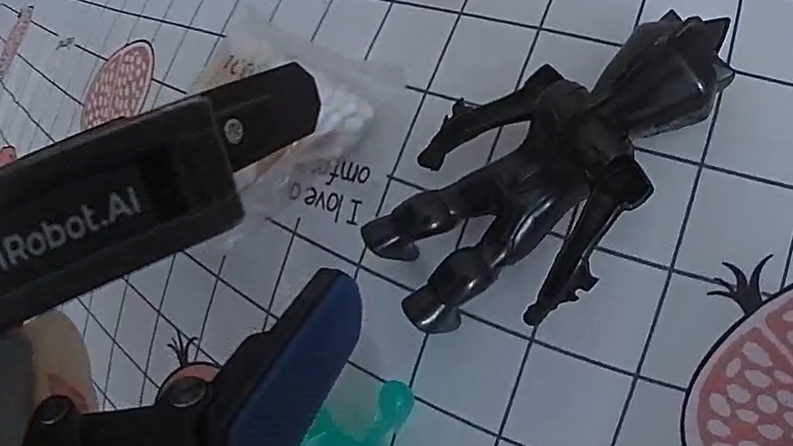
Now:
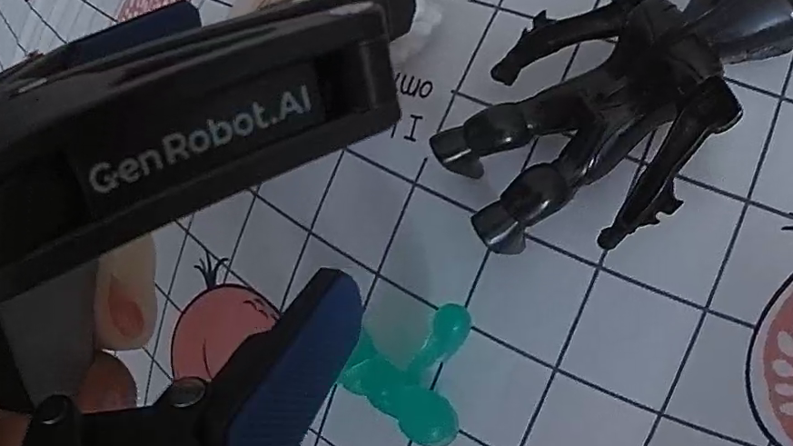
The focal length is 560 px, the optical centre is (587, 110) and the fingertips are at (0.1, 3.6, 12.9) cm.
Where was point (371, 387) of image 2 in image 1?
out of view
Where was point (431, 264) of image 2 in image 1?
[379, 340]
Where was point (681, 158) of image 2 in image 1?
[595, 236]
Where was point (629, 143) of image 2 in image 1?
[547, 224]
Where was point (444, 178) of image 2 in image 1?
[381, 261]
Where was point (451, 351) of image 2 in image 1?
[399, 423]
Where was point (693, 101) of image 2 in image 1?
[603, 180]
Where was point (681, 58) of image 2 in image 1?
[587, 141]
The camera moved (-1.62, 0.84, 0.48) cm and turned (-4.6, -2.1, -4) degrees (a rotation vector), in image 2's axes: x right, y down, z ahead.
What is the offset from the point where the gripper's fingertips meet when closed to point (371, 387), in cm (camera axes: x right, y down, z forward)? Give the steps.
Same point in image 1: out of view, so can't triangulate
Estimated depth ≈ 12.5 cm
Right of the camera ≈ -5.6 cm
Down from the camera ≈ 7.2 cm
Offset = (right, down, depth) - fingertips = (-5.6, 7.2, 12.5) - (0.1, 3.6, 12.9) = (-5.7, 3.6, -0.4) cm
Would the fingertips close on that exact spot? no
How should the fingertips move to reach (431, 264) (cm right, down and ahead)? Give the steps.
Same point in image 1: (379, 340)
Lens distortion: too large to triangulate
Estimated depth ≈ 14.7 cm
Right of the camera ≈ -4.3 cm
Down from the camera ≈ 4.3 cm
Offset = (right, down, depth) - fingertips = (-4.3, 4.3, 14.7) - (0.1, 3.6, 12.9) = (-4.4, 0.7, 1.8) cm
Would the fingertips close on that exact spot? no
